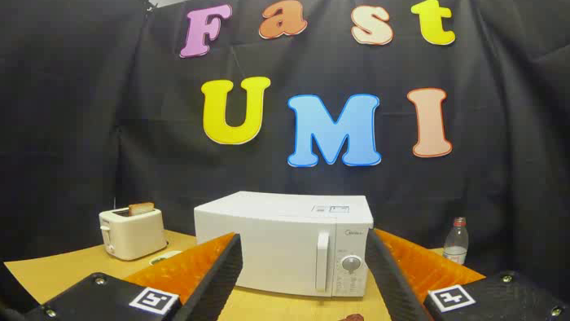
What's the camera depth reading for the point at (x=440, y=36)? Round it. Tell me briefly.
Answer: Looks like 86 centimeters.
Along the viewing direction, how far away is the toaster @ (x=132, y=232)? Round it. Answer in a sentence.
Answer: I'd say 65 centimeters.
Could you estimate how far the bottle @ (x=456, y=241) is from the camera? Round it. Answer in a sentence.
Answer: I'd say 47 centimeters.
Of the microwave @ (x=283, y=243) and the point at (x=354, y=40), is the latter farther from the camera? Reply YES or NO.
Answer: YES
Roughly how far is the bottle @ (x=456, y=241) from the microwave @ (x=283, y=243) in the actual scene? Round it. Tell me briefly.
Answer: About 37 centimeters, straight-line.
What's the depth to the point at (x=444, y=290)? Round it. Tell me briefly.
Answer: About 7 centimeters.
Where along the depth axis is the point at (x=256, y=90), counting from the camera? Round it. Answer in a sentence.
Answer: The depth is 100 centimeters.
